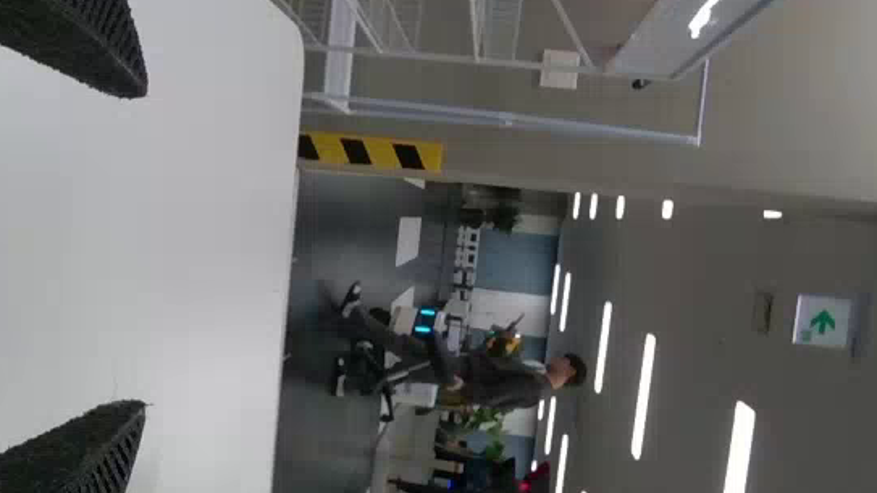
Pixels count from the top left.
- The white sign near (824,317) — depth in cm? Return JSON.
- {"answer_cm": 286}
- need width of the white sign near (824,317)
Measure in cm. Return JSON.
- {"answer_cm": 25}
